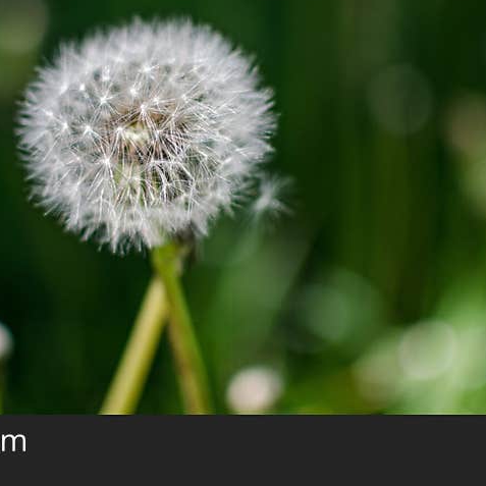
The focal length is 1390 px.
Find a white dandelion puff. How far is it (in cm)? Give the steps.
Location: (144, 131)
Edge pixels: (28, 170), (270, 93)
Apparent size = √((270 - 28)² + (170 - 93)²) = 254 px
Real size ≈ 4.6 cm
Depth = focal length · real size / apparent size = 1390 · 4.6 / 254 = 25.2 cm
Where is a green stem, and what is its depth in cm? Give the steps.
Location: (181, 329)
Edge pixels: (165, 244), (200, 413)
Apparent size = √((200 - 165)² + (413 - 244)²) = 173 px
Real size ≈ 3.0 cm
Depth = focal length · real size / apparent size = 1390 · 3.0 / 173 = 24.1 cm
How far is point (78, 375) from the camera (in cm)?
37.5
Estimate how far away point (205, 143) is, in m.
0.254
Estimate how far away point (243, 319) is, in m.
0.374
